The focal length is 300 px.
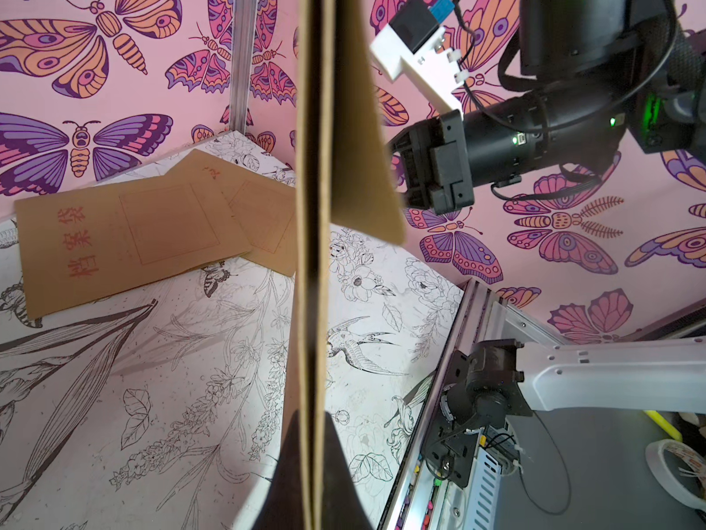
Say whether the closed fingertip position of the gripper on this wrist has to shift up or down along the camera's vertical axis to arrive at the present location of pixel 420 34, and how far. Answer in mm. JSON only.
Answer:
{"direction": "up", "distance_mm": 211}

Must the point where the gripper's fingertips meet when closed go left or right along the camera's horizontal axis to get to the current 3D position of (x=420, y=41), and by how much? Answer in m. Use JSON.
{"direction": "right", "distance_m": 0.062}

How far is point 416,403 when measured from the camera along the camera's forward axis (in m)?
0.509

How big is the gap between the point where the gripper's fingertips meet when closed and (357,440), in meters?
0.393

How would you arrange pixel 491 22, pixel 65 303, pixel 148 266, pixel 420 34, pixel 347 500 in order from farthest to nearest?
pixel 491 22, pixel 148 266, pixel 65 303, pixel 420 34, pixel 347 500

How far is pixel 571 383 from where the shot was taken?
0.379 m

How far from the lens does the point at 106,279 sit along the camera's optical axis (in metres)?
0.418

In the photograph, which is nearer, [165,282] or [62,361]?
[62,361]

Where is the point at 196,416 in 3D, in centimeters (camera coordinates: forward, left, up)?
(37.3, 21.0, -18.8)

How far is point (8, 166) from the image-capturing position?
0.401 metres

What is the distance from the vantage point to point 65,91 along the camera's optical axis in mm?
420

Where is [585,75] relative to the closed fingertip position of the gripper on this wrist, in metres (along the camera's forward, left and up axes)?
(0.130, -0.169, 0.170)

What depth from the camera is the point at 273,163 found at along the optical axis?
0.745 m

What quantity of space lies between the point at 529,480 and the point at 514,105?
515 millimetres

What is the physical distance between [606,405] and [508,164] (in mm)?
301

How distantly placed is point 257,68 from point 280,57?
7.7 centimetres

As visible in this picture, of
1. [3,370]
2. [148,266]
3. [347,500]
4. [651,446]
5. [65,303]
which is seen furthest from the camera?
[651,446]

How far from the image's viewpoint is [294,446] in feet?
0.247

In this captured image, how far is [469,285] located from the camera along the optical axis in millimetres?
720

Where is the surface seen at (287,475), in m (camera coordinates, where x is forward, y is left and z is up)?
(0.067, 0.015, -0.045)

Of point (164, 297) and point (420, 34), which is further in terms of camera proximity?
point (164, 297)

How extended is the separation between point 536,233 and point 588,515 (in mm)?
423

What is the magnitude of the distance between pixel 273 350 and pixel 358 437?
0.173 m

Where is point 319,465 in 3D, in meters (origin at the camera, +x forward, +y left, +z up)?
(0.070, 0.008, -0.044)

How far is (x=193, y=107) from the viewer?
0.653m

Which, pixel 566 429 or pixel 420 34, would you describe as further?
pixel 566 429

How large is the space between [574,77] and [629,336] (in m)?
0.609
